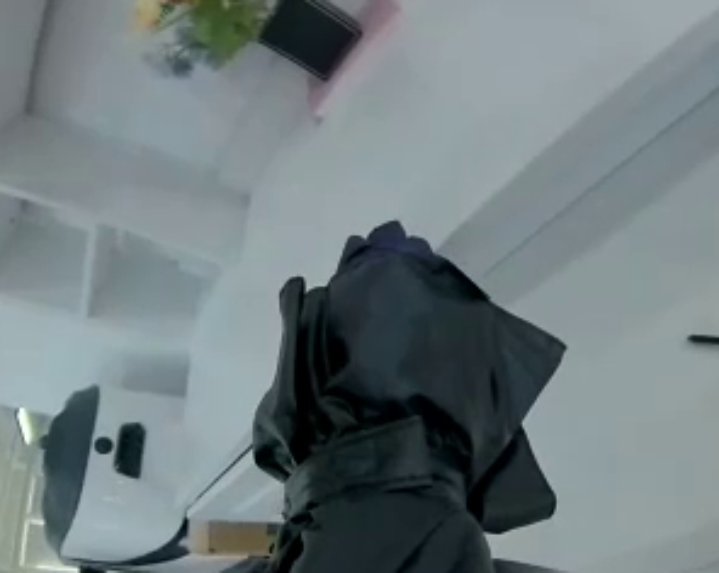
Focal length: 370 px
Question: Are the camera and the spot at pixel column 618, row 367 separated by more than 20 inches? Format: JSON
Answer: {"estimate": false}

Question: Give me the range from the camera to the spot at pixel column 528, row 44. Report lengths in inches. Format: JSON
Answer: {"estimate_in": 8.5}

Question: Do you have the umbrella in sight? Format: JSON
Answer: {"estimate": true}

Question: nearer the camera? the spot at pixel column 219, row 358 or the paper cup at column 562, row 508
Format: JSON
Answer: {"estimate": null}

